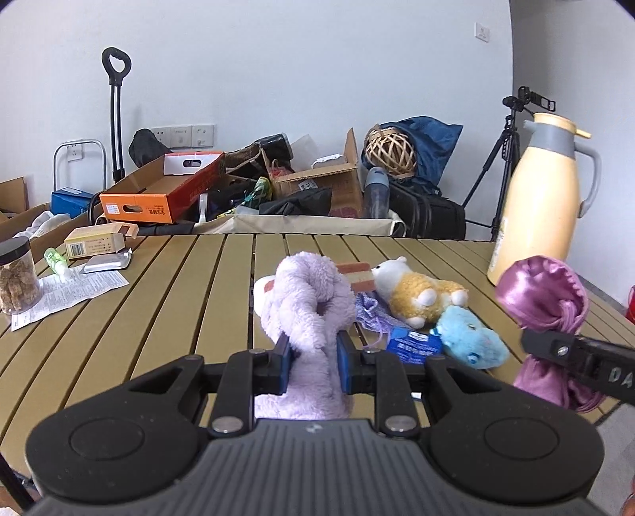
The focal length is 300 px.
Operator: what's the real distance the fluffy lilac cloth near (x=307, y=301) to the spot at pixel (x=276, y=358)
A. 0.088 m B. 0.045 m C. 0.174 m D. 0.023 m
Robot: B
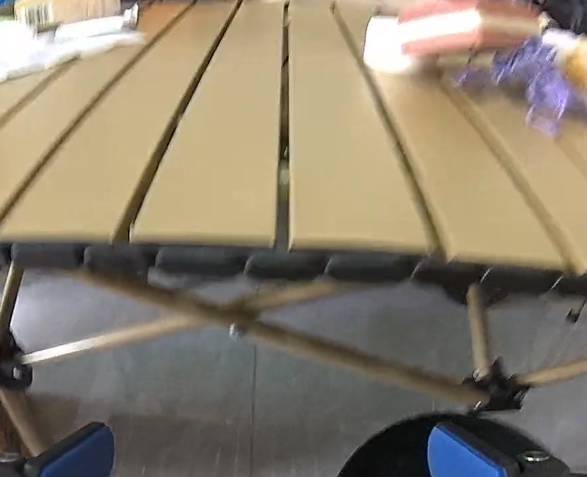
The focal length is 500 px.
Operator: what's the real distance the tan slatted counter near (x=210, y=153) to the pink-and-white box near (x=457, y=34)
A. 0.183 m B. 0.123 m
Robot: A
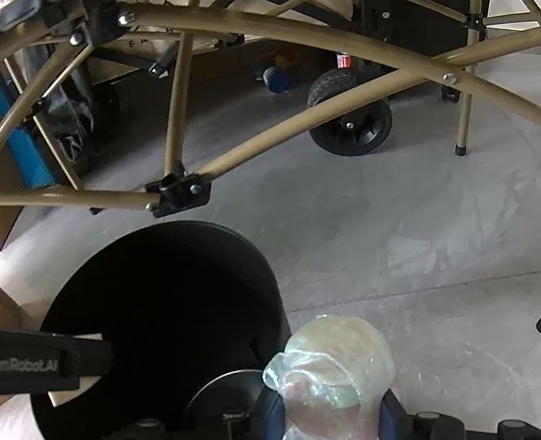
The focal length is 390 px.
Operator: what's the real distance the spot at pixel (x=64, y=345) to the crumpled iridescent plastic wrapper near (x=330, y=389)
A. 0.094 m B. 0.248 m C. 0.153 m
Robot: A
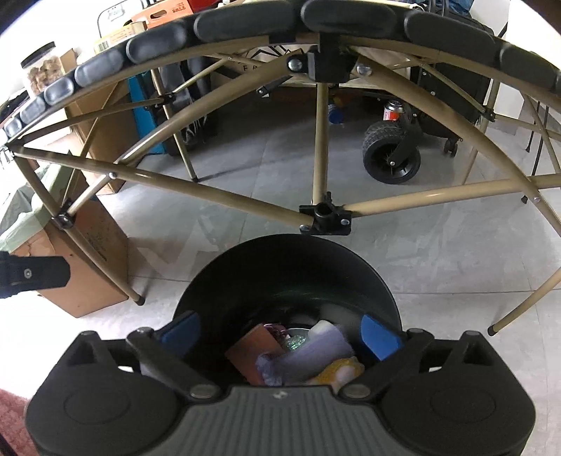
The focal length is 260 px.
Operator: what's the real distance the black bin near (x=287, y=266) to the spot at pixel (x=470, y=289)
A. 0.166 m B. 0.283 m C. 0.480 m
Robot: C
